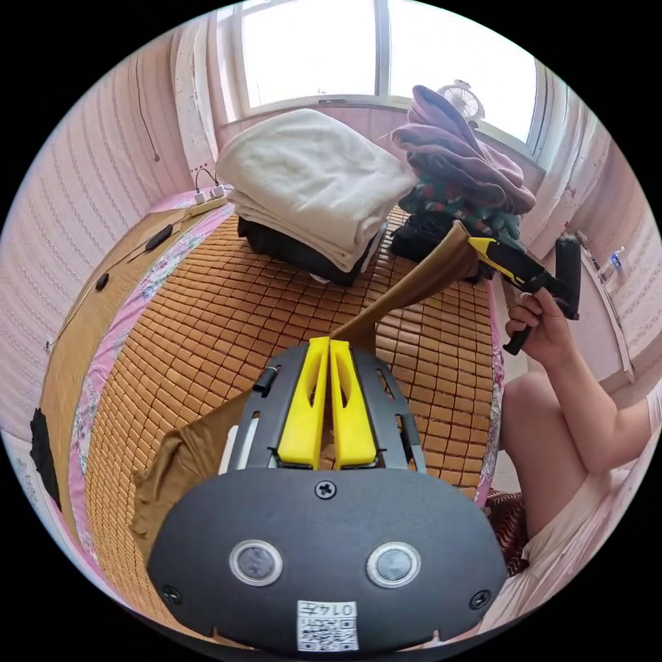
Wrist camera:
Q: If I'm looking through this camera, how far away is the surface at (472, 337)?
A: 0.298 m
Q: Work out how far the surface at (402, 267) is from the camera's viewpoint.
A: 0.374 m
Q: From the camera, how far is the surface at (255, 274)?
A: 0.372 m
Q: Quick one: depth of the surface at (468, 194)?
A: 0.278 m
Q: how far away is the surface at (422, 411) from the camera in this shot
A: 0.246 m
Q: Depth estimate for the surface at (490, 414), please.
A: 0.239 m
Q: I want to know how far the surface at (191, 246) is from the camera.
A: 0.487 m
